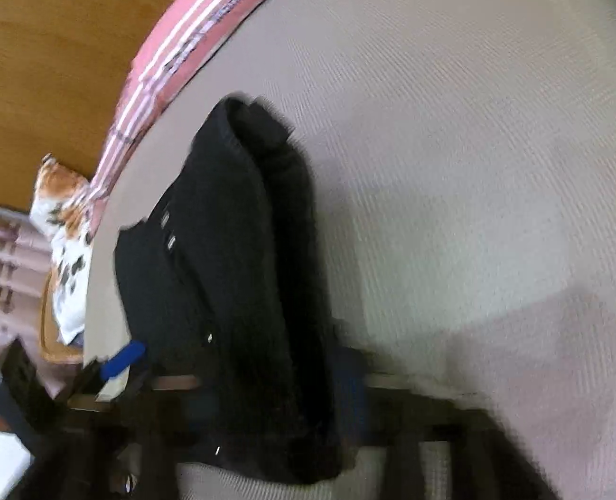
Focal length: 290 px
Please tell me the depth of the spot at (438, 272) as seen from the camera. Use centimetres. approx. 11.6cm
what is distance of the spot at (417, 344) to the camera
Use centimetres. approx. 11.3cm
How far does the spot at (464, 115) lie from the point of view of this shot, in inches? approx. 4.6in
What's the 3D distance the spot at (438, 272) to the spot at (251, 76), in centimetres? approx. 25.9cm
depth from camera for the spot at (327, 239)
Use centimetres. approx. 15.5cm
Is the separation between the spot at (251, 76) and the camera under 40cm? yes
